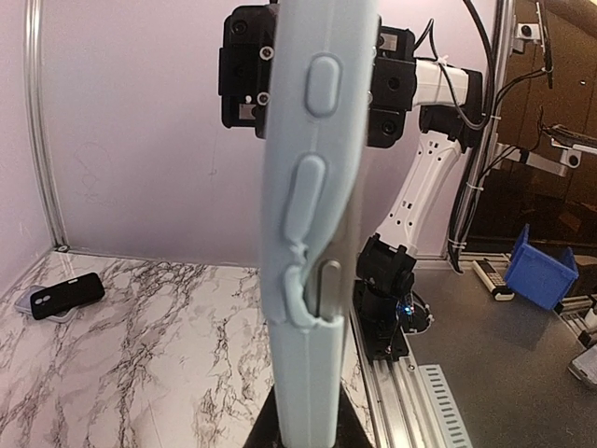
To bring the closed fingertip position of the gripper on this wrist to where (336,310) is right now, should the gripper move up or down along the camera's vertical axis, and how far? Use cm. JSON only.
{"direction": "up", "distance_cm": 4.1}

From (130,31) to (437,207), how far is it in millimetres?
775

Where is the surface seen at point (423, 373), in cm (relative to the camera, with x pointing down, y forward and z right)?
(21.8, 42.3, 18.2)

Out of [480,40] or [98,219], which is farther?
[98,219]

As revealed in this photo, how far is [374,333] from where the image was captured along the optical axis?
0.484 metres

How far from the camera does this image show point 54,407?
11.32 inches

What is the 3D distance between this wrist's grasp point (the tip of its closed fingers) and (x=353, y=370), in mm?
372

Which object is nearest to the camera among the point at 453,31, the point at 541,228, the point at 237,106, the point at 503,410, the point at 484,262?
the point at 237,106

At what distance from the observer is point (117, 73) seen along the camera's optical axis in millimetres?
516

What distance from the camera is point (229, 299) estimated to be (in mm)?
545

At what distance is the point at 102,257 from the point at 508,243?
130.50 inches

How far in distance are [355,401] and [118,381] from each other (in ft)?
1.089

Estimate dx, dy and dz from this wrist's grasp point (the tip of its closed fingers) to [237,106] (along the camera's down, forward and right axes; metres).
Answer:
(-0.120, 0.067, -0.037)

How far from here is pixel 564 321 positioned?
51.9 centimetres

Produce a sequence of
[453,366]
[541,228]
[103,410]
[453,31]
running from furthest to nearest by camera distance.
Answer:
[541,228] > [453,31] > [453,366] > [103,410]

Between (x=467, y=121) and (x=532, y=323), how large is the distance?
44.3cm

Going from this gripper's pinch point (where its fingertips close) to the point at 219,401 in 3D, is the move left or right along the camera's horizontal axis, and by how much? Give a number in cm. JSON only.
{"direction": "left", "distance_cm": 11.1}

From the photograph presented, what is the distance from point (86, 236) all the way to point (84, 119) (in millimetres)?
300

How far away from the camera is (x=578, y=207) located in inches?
104.37

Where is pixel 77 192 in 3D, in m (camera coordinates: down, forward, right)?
(-0.091, 0.627, -0.551)

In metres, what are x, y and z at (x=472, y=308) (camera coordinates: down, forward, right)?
(0.159, 0.567, 0.342)

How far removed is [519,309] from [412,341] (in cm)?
29.6

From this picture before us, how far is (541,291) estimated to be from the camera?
21.74 inches

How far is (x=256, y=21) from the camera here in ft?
0.425

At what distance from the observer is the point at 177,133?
23.00 inches

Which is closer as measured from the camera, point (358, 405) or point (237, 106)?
point (237, 106)

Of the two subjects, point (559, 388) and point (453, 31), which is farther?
point (453, 31)
